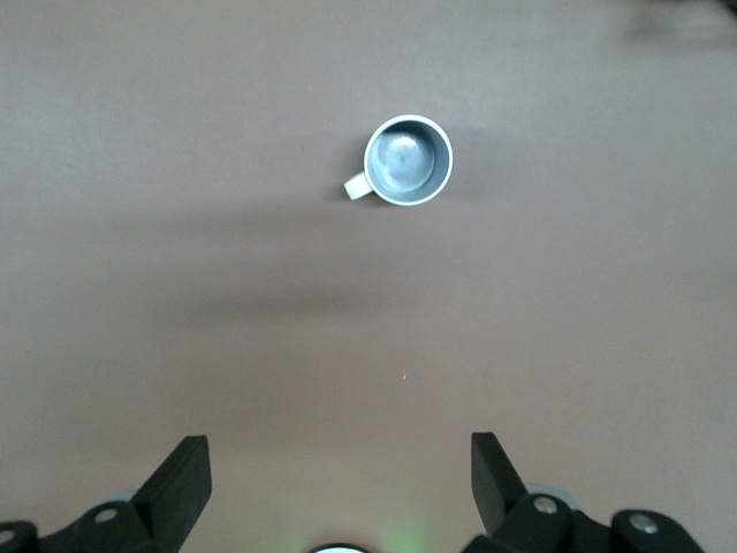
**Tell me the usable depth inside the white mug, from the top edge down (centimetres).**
7.9cm.

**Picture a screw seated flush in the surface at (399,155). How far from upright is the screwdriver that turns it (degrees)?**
1°.

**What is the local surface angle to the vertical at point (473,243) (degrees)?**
90°.

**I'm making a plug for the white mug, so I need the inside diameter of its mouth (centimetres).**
8.0cm.

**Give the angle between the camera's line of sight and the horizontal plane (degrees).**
74°.

